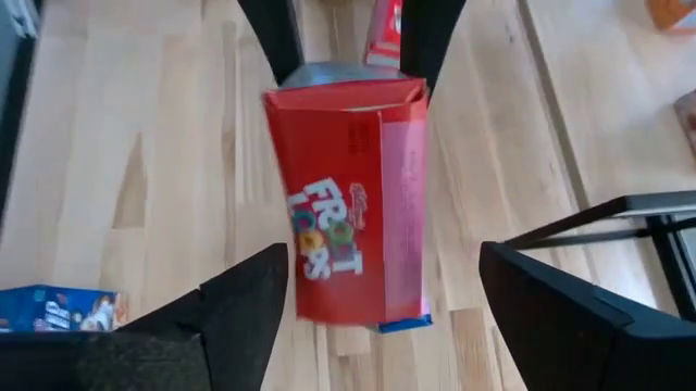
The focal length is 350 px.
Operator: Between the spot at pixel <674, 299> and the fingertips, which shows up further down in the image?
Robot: The spot at pixel <674, 299>
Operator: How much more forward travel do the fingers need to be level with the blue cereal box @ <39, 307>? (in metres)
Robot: About 0.100 m
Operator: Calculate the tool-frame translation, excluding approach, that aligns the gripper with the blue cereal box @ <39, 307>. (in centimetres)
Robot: 22.7 cm left, then 10.0 cm down
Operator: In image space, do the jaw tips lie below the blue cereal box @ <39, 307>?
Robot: No
